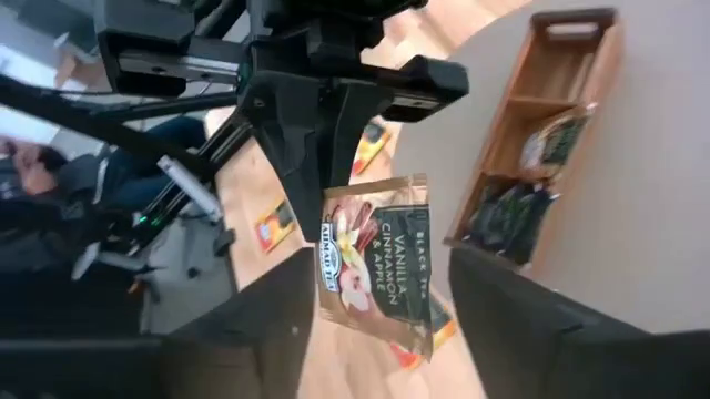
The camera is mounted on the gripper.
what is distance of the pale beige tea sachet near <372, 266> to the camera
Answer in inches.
5.6 inches.
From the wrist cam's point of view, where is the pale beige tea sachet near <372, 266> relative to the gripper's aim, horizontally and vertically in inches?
Left 0.1 inches and down 0.7 inches.
